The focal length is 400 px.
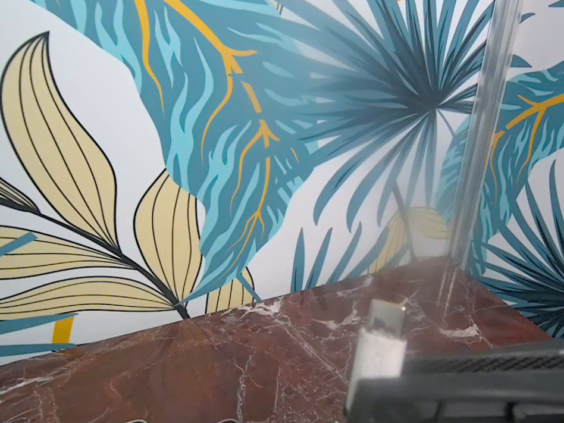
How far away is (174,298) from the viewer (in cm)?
60.9

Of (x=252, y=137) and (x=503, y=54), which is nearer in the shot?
(x=252, y=137)

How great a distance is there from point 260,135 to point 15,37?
0.261 metres

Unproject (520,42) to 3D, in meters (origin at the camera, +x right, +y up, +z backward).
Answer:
(0.394, 0.261, -0.629)

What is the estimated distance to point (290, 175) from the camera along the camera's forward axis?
617 millimetres

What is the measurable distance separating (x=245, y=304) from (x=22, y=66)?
0.367 meters

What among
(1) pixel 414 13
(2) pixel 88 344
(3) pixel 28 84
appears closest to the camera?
(3) pixel 28 84

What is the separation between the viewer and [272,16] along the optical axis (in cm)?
53.5

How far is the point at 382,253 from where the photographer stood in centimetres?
73.7

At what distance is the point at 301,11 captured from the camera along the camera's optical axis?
0.545 m

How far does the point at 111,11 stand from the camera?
47.6 cm

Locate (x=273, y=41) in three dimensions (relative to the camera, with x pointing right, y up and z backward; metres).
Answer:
(-0.005, 0.199, -0.545)

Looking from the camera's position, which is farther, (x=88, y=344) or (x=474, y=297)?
(x=474, y=297)

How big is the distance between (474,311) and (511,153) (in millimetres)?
274

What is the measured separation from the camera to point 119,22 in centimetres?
48.1

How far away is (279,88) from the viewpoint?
56.9cm

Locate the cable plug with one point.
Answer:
(375, 354)

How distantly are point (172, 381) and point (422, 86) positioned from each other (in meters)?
0.550
